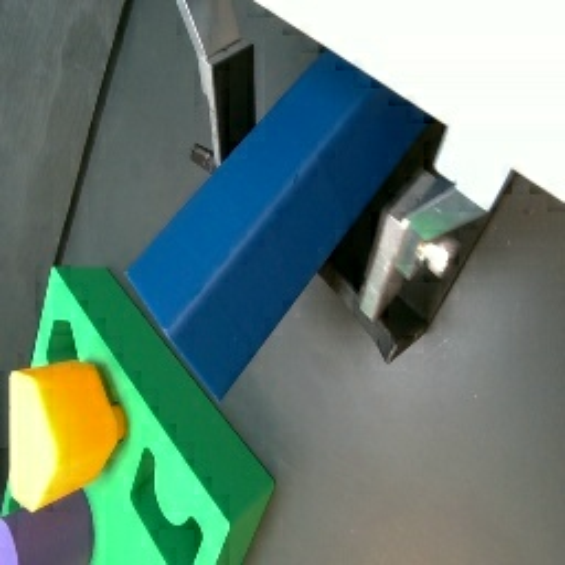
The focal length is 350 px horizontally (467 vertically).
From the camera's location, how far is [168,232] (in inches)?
4.55

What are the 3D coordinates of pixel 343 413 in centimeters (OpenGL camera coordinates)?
(4.1, -5.9, -21.1)

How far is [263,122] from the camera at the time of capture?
5.04 inches

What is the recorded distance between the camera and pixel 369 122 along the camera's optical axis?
126 mm

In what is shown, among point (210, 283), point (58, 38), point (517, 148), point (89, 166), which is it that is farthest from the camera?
point (89, 166)

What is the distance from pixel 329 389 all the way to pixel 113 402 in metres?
0.157

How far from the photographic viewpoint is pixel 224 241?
110 mm

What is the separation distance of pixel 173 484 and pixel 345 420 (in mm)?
113

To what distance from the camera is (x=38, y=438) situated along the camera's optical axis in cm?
20.7

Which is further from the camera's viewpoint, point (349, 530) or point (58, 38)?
point (58, 38)

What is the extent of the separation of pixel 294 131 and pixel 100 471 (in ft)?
0.729

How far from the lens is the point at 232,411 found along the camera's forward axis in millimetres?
256

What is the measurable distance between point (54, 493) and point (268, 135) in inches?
8.38

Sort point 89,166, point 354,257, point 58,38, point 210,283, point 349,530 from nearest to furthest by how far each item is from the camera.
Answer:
1. point 210,283
2. point 354,257
3. point 349,530
4. point 58,38
5. point 89,166

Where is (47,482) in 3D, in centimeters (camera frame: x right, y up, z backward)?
(-13.5, -8.8, -20.3)

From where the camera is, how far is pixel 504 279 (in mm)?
166

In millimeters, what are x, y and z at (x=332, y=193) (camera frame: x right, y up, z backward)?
(20, 25, -124)

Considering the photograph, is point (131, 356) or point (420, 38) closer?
point (420, 38)

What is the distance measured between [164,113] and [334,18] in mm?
247

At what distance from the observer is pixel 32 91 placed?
1.049 ft

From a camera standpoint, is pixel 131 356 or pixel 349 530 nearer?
pixel 349 530

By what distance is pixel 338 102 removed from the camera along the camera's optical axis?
4.89 inches

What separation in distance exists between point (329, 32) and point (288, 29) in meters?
0.169
